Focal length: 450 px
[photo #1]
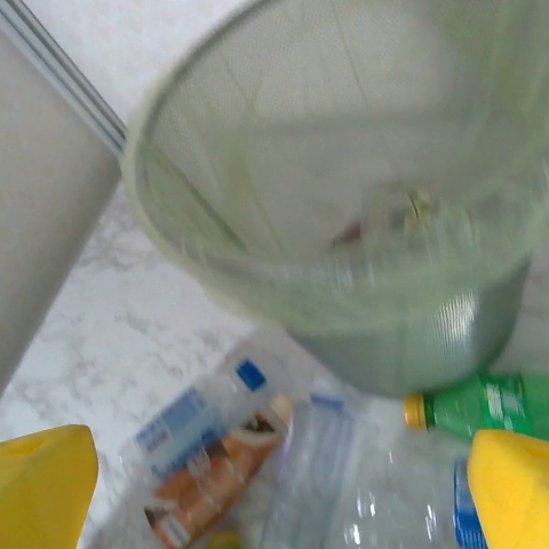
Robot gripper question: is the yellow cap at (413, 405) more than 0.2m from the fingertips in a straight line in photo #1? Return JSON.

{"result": true}

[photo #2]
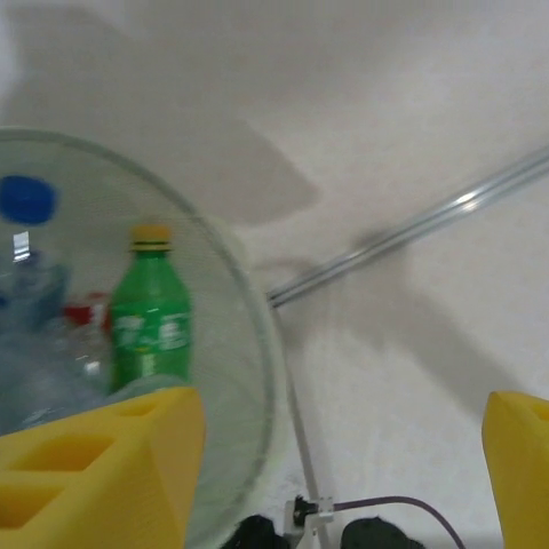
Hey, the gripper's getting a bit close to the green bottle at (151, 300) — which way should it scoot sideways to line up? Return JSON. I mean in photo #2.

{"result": "left"}

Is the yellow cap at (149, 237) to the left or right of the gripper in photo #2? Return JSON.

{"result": "left"}

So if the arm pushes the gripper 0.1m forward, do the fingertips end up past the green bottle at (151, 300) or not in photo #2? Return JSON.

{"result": false}

